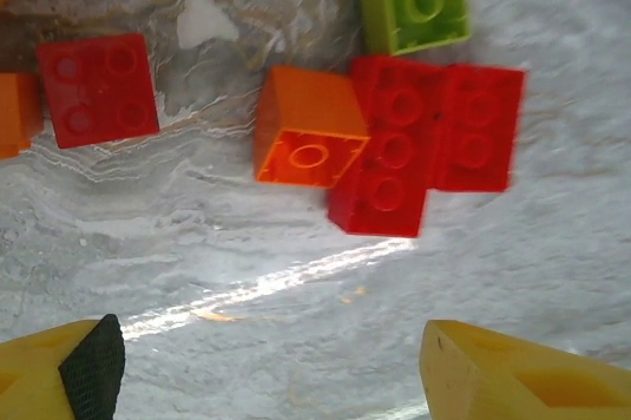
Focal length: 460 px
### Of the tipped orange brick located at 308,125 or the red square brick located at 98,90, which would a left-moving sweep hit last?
The red square brick.

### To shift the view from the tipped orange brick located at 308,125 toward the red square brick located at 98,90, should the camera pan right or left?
Left.

